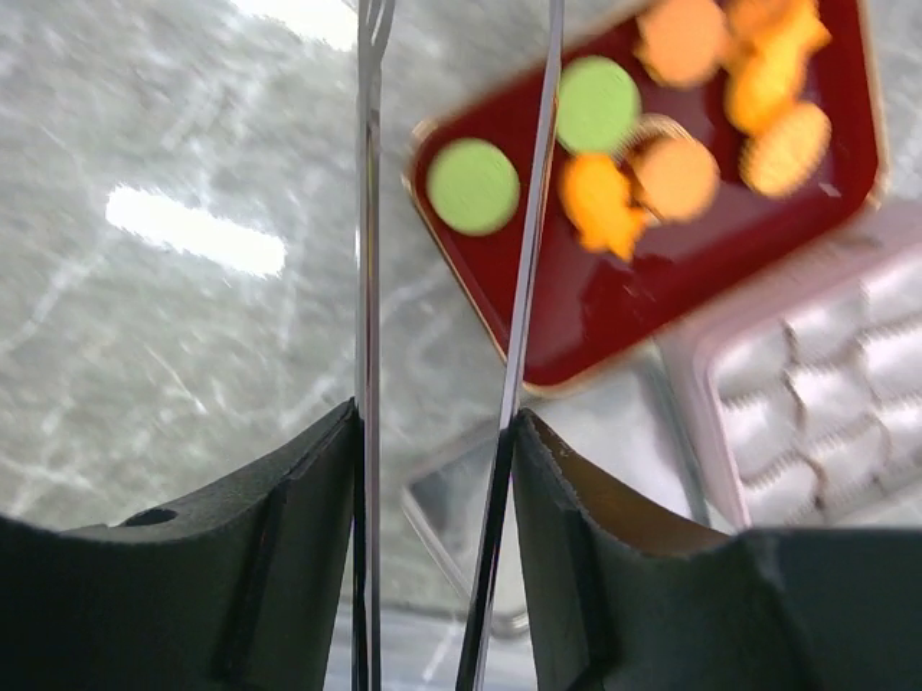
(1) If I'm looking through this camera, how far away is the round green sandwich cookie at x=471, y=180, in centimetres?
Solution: About 28.1 centimetres
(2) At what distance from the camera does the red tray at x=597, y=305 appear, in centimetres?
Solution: About 33.2 centimetres
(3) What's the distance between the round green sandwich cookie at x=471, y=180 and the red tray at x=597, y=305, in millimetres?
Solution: About 108 millimetres
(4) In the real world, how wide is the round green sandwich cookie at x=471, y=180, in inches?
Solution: About 1.9 inches
